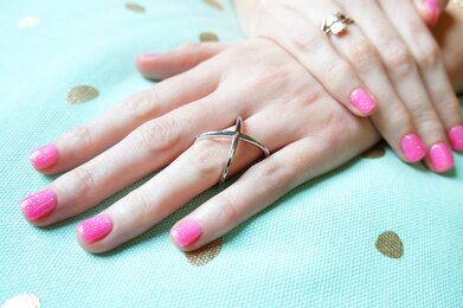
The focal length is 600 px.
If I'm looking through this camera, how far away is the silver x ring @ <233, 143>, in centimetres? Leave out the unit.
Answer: 23
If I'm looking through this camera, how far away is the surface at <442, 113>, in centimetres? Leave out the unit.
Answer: 28
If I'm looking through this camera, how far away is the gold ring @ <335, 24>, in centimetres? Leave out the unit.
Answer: 27
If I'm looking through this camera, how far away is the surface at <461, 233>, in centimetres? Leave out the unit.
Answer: 23
